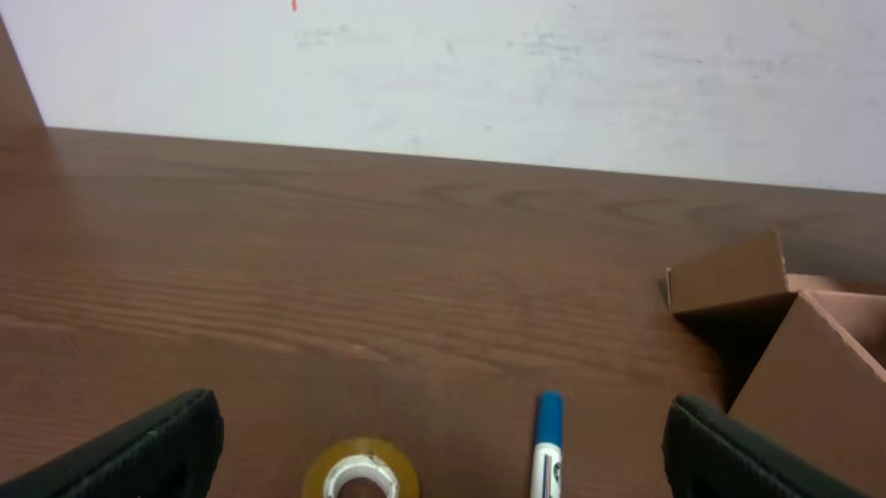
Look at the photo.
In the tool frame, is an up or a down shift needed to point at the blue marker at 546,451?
You'd move down.

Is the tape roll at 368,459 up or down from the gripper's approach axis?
Go down.

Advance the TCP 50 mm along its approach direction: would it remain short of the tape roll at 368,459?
yes

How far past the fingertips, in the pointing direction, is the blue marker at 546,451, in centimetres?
Approximately 10.7 cm.

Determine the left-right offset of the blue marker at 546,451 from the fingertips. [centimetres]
Something like 5.7 cm to the right.

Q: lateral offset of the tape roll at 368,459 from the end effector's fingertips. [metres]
It's 0.035 m to the left.

